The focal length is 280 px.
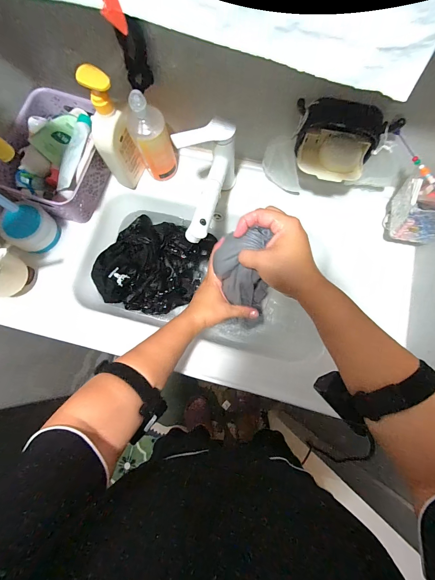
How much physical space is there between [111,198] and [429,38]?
0.59 m

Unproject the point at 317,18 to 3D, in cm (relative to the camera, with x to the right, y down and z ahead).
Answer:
(7.8, -21.2, 21.8)

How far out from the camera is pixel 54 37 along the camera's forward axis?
0.52m

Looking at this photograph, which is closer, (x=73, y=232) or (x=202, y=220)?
(x=202, y=220)

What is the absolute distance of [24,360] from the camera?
709 mm

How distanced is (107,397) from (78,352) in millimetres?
614

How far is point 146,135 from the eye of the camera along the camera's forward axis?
0.51 metres

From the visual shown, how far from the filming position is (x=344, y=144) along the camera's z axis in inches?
18.92

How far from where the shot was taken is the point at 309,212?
615mm

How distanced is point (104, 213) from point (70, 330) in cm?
36.5

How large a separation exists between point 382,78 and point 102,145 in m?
0.45

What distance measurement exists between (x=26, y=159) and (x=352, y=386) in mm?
662

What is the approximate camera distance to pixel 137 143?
0.52m

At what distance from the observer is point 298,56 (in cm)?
23.4

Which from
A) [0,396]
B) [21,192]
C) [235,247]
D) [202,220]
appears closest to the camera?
[235,247]

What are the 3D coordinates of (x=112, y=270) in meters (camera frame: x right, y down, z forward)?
(-0.229, -0.043, 0.610)

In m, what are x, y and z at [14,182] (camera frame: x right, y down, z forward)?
(-0.409, -0.217, 0.563)

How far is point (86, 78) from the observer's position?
0.41 metres

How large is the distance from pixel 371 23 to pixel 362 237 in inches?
17.46

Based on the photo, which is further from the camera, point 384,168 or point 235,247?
point 384,168

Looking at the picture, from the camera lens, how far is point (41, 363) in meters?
0.76

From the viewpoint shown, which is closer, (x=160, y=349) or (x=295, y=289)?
(x=295, y=289)

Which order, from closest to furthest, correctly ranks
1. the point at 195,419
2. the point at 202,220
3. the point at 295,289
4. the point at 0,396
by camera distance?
the point at 295,289 < the point at 202,220 < the point at 195,419 < the point at 0,396
